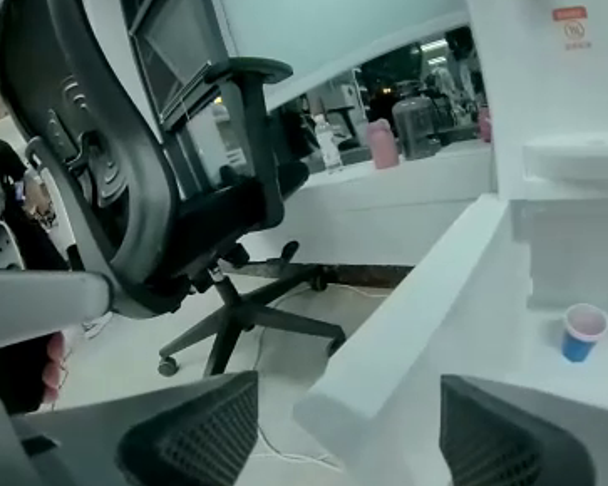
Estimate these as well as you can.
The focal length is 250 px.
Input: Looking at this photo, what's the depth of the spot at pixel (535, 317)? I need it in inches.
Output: around 14.0 inches
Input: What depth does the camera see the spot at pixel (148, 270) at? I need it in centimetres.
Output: around 38.1 centimetres
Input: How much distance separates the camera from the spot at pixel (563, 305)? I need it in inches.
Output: around 12.9 inches
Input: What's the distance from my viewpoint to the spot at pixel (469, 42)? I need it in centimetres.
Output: around 58.0 centimetres
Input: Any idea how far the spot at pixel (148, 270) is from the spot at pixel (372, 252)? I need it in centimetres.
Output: around 59.0 centimetres
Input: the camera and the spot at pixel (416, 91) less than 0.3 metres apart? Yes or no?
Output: no
